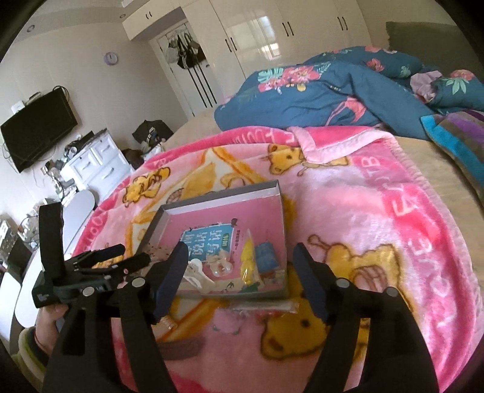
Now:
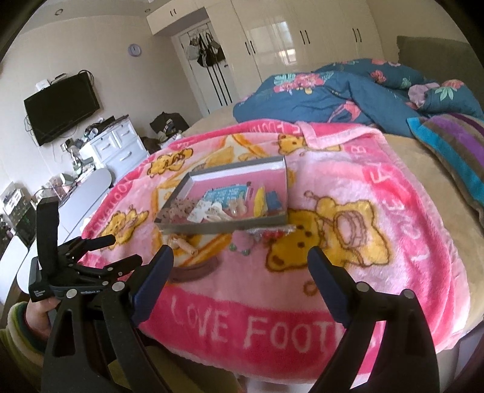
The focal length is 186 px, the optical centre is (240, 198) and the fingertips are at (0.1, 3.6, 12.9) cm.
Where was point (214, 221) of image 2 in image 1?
[193, 287]
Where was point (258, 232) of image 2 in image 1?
[247, 312]
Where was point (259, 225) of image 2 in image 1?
[249, 299]
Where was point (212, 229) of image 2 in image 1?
[190, 297]
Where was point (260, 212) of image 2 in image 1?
[250, 279]
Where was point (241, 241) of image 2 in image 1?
[227, 320]
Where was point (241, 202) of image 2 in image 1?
[224, 258]
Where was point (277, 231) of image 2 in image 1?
[273, 313]
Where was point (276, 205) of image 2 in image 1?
[271, 265]
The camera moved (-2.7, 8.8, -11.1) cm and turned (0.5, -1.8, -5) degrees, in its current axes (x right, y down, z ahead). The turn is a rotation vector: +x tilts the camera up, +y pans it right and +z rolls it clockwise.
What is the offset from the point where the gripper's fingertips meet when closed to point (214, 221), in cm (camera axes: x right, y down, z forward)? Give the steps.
Same point in image 1: (193, 287)
Lens distortion: too large to triangulate
Estimated depth ~ 38.6 cm
Right of the camera = (x - centre x) * depth / focal length = (214 - 240) * 38.6 / 186 = -5.4 cm
Down from the camera = (y - centre y) * depth / focal length = (221 - 198) * 38.6 / 186 = 4.8 cm
From the fingertips = (right, down, depth) - fingertips = (-5.4, 4.8, 38.6) - (0.1, 3.6, 12.9) = (-5.5, 1.2, 25.7) cm
Would the fingertips close on that exact spot? no
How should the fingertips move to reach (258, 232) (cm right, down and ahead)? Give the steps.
Same point in image 1: (247, 312)
Lens distortion: too large to triangulate
Estimated depth ~ 31.6 cm
Right of the camera = (x - centre x) * depth / focal length = (258 - 240) * 31.6 / 186 = 3.1 cm
Down from the camera = (y - centre y) * depth / focal length = (232 - 198) * 31.6 / 186 = 5.8 cm
From the fingertips = (right, down, depth) - fingertips = (3.1, 5.8, 31.6) - (0.1, 3.6, 12.9) = (3.0, 2.2, 18.7) cm
Would the fingertips close on that exact spot? no
